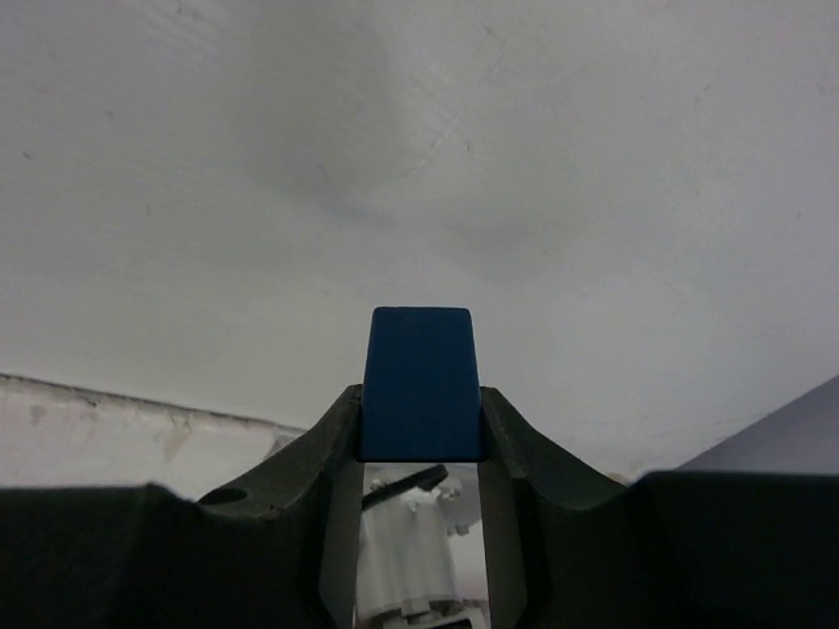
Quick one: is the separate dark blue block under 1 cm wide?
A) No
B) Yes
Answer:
A
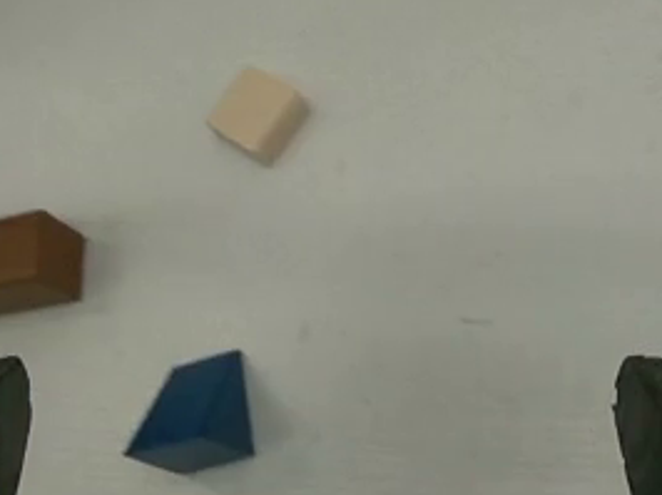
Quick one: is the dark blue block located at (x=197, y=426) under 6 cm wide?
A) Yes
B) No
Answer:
A
